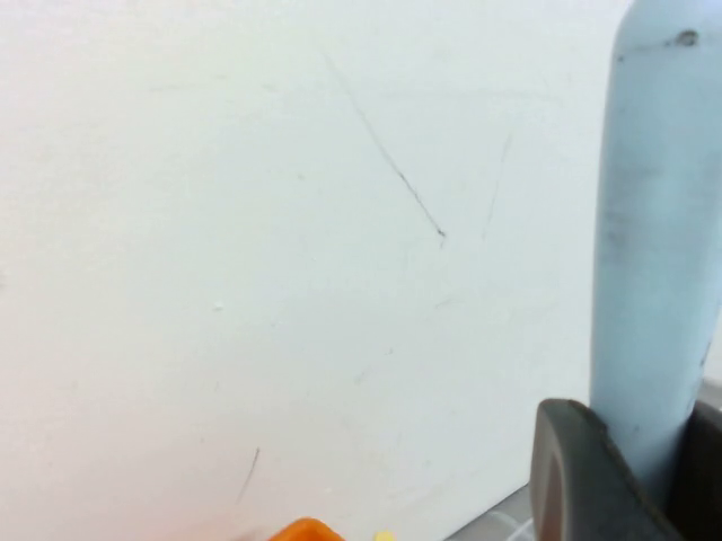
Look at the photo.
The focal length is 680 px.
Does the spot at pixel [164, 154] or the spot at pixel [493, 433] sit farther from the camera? The spot at pixel [493, 433].
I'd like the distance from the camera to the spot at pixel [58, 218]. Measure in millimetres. 235 mm.
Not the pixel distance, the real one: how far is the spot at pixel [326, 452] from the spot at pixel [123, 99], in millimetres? 235 mm.
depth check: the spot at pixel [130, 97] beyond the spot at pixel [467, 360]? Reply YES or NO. NO.
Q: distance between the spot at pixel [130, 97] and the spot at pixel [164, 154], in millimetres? 24 mm.
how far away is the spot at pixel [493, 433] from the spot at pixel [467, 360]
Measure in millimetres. 95 mm.
